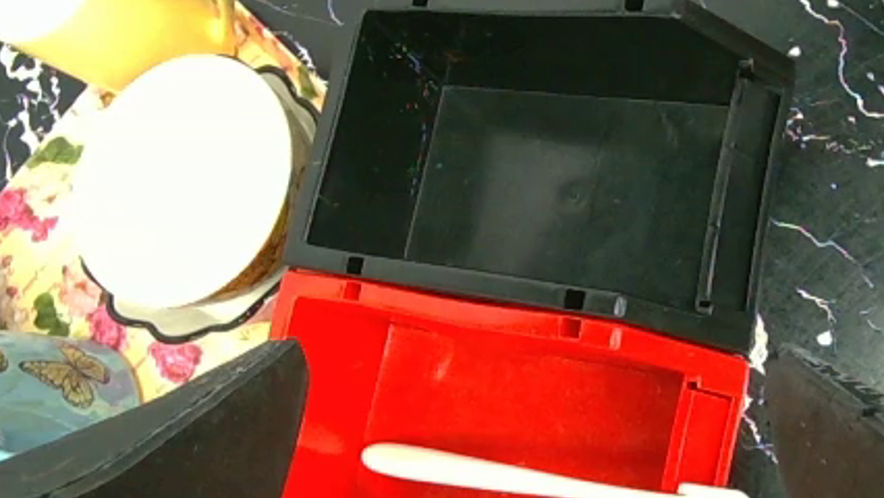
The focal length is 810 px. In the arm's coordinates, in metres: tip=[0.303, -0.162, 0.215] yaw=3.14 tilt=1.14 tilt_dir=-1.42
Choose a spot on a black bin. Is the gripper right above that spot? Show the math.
Black bin: pixel (563, 154)
Spot straight below the gripper: (676, 413)
Error right in the image ~ -0.055 m
Error up in the image ~ 0.121 m
Image right, in the arm's axes = (cos(yaw), sin(yaw)) = (cos(3.14), sin(3.14)) = (-1.000, 0.002)
Image up, in the arm's axes = (-sin(yaw), cos(yaw)) = (-0.002, -1.000)
Move = error right * image right + error up * image up = -0.055 * (-1.000, 0.002) + 0.121 * (-0.002, -1.000) = (0.055, -0.121) m
New position = tip + move = (0.303, -0.162) + (0.055, -0.121) = (0.358, -0.283) m
Distance to move = sqrt(0.055**2 + (-0.121)**2) = 0.133 m
Lined up (within 0.02 m)? 0.133 >= 0.02, so no
